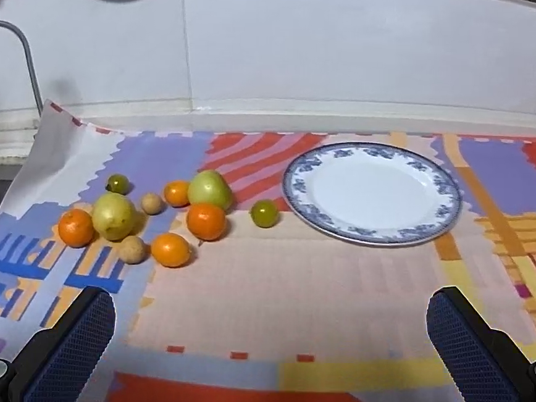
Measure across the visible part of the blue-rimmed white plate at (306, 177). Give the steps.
Physical size: about 21.7 cm
Edges: (282, 176), (460, 212)
Size in pixels = sqrt((460 - 282)^2 + (212 - 176)^2) = 182 px
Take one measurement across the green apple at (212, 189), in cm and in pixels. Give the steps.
Physical size: about 4.9 cm
Edges: (188, 184), (232, 194)
Size in pixels = sqrt((232 - 188)^2 + (194 - 184)^2) = 45 px
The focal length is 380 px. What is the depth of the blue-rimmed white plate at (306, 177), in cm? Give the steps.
Distance = focal length * physical size / size in pixels = 380 * 21.7 / 182 = 45.3 cm
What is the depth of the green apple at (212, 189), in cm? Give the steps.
Distance = focal length * physical size / size in pixels = 380 * 4.9 / 45 = 41.4 cm
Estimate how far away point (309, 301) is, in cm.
31.3
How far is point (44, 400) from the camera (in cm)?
6.3
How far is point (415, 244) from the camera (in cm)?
37.1
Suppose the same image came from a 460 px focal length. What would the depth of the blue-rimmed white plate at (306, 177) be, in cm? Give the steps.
Distance = focal length * physical size / size in pixels = 460 * 21.7 / 182 = 54.8 cm
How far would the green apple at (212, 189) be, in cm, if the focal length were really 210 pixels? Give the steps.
Distance = focal length * physical size / size in pixels = 210 * 4.9 / 45 = 22.9 cm
